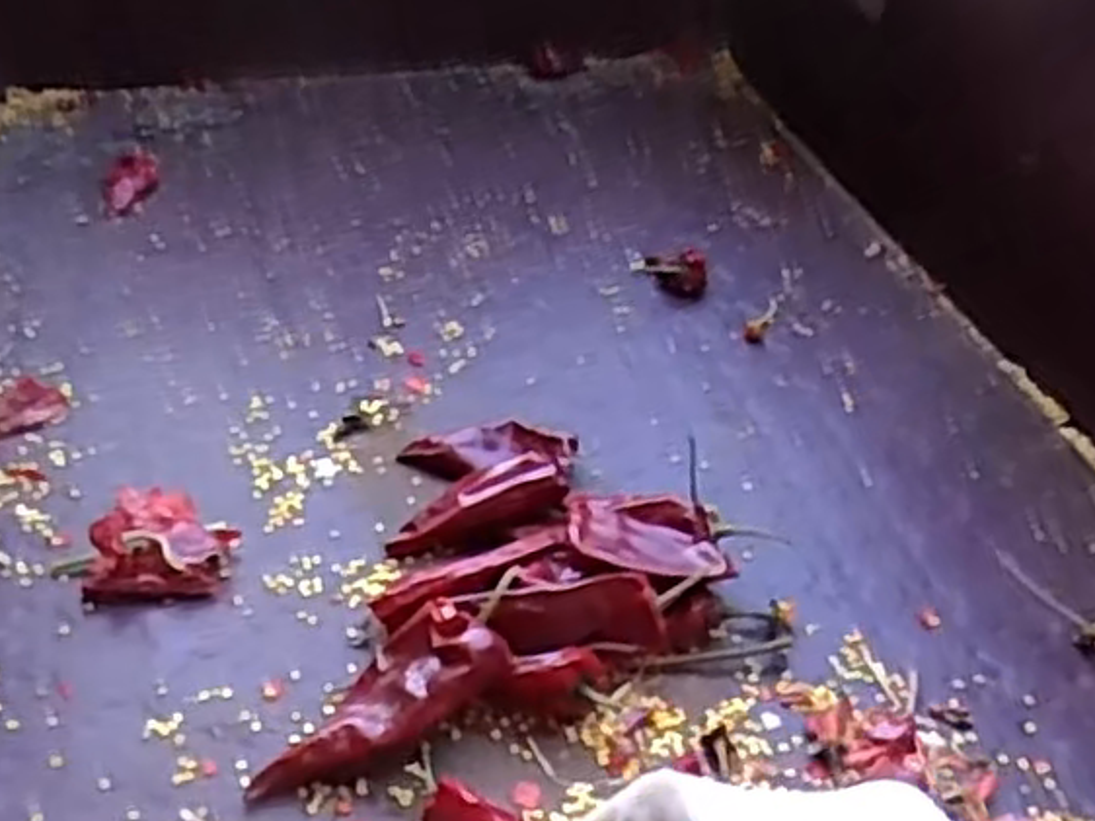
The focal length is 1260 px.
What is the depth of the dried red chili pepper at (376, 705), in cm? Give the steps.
Edge pixels: (249, 801), (457, 606)
Physical size ≈ 10.3 cm
Apparent size = √((457 − 249)² + (801 − 606)²) = 285 px
Depth = focal length × physical size / apparent size = 1260 × 10.3 / 285 = 45.5 cm
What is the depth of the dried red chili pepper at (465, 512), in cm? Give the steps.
Edge pixels: (383, 548), (568, 475)
Physical size ≈ 8.5 cm
Apparent size = √((568 − 383)² + (548 − 475)²) = 199 px
Depth = focal length × physical size / apparent size = 1260 × 8.5 / 199 = 53.8 cm
